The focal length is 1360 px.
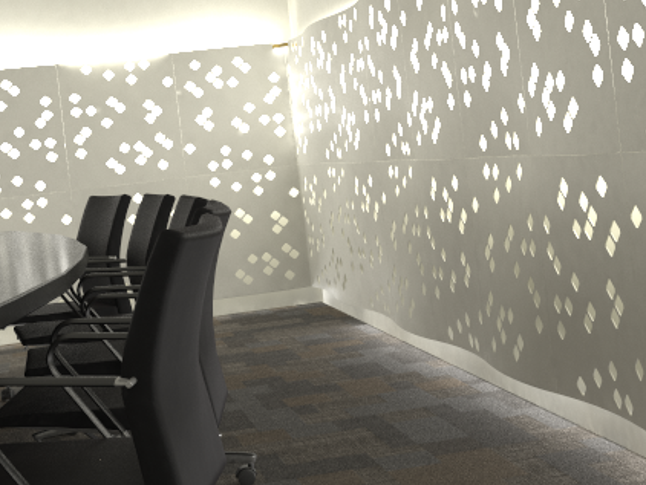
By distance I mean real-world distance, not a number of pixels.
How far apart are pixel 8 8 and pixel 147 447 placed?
5.37 metres

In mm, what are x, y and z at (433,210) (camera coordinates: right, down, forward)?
(381, -111, 4659)

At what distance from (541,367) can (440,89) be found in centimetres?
107

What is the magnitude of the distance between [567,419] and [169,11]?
13.1 ft

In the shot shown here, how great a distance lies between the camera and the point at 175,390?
6.89 ft

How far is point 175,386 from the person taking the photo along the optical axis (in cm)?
210

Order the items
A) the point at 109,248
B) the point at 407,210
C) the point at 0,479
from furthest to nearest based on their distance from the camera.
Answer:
1. the point at 407,210
2. the point at 109,248
3. the point at 0,479

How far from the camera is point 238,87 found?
7.08 meters

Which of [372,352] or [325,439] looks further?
[372,352]

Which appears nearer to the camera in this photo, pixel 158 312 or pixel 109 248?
pixel 158 312

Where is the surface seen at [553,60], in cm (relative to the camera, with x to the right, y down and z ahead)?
(58, -46, 340)

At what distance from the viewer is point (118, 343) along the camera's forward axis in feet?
11.9

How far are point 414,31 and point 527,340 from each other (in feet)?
4.29

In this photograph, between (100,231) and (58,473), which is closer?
(58,473)

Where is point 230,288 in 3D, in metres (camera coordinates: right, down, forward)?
(-0.48, 0.24, 7.12)

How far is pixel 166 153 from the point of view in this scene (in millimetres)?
7032

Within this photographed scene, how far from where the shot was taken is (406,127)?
494 cm

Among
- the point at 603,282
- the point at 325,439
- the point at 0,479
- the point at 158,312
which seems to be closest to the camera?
the point at 158,312

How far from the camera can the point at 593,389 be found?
351 cm

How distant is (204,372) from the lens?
2.74m

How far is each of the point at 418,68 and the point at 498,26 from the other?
88 centimetres

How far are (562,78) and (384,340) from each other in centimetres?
237

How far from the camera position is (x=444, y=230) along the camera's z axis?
4572 millimetres
